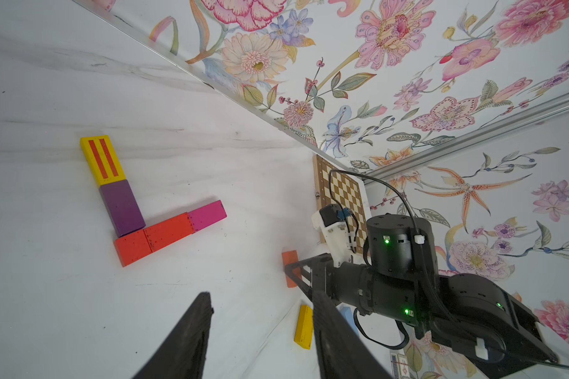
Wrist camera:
<question>Is the red block at (169,231) located on the left relative to the gripper in this image?</question>
<answer>Yes.</answer>
<question>lateral offset of the magenta block at (209,213) from the gripper fingers?</question>
<answer>80mm left, approximately.</answer>
<question>Would you say the purple block at (116,194) is left or right of the gripper?</question>
<answer>The purple block at (116,194)? left.</answer>
<question>How far to the left or right of where the gripper is pointing is the yellow block at (104,163)?</question>
<answer>Probably 188mm left.</answer>
